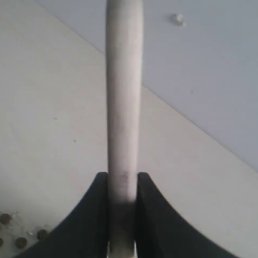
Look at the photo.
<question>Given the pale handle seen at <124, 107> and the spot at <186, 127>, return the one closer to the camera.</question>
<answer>The pale handle seen at <124, 107>.</answer>
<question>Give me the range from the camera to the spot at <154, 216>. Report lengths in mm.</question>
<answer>Around 83 millimeters.</answer>
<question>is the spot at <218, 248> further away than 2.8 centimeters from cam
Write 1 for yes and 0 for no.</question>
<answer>1</answer>
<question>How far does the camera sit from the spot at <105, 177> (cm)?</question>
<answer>Around 11.0 centimeters.</answer>
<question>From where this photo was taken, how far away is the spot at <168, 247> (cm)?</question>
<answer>Around 6.7 centimeters.</answer>
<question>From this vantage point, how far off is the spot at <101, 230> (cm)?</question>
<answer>Around 8.2 centimeters.</answer>
